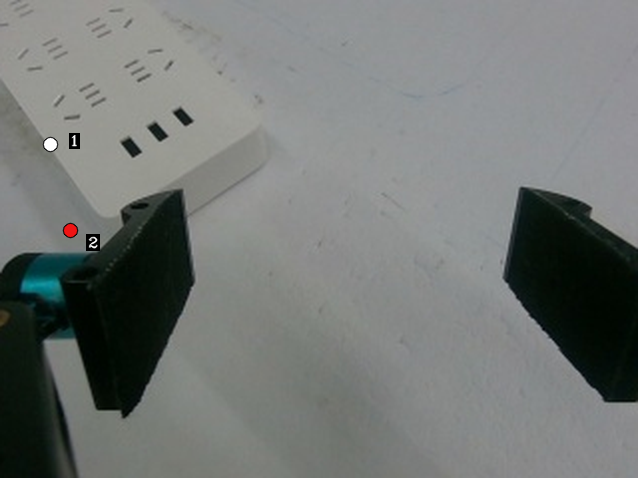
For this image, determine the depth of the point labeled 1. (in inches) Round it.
8 inches.

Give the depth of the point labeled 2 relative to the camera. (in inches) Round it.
8 inches or so.

